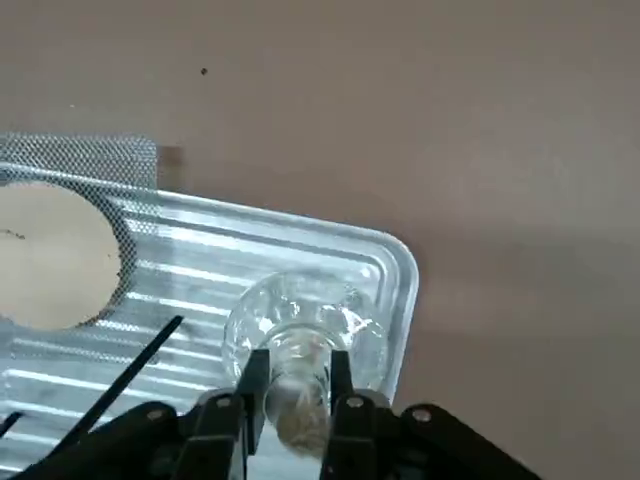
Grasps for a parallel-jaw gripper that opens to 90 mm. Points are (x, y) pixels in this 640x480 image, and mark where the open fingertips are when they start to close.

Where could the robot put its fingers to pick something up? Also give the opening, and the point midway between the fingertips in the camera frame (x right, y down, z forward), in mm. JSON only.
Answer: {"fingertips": [[104, 358], [158, 387]], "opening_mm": 29, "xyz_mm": [-90, 60, 182]}

